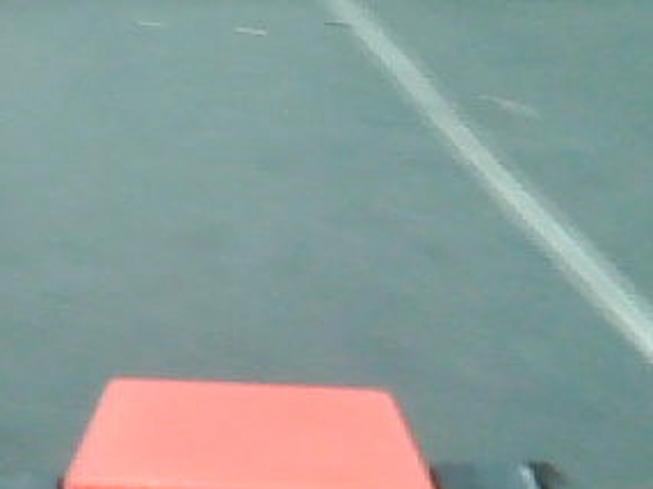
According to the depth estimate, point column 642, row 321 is 70.5 cm from the camera.
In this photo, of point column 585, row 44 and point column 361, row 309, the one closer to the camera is point column 361, row 309.
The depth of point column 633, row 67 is 107.1 cm.
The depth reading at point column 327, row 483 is 10.7 cm.
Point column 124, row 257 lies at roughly 73.1 cm from the camera.
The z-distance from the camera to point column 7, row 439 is 56.7 cm.
